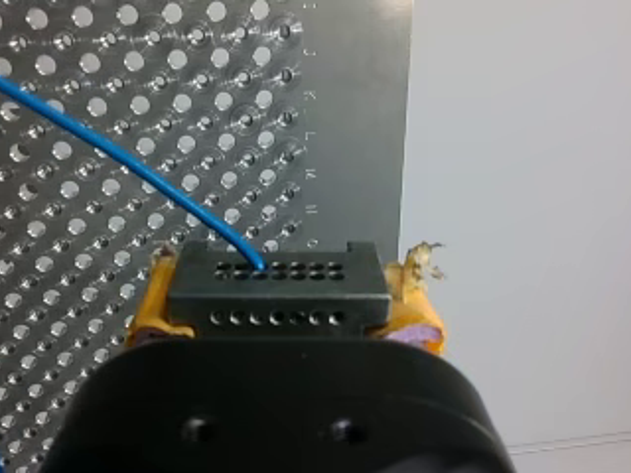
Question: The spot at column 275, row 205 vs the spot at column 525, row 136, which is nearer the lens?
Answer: spot at column 275, row 205

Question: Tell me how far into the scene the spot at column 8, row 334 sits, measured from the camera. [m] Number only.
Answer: 0.33

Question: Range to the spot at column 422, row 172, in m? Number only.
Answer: 0.41

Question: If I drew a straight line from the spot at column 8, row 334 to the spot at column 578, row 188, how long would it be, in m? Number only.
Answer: 0.39

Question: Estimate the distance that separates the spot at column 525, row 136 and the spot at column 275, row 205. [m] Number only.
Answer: 0.20

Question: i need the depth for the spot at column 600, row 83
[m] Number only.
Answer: 0.41

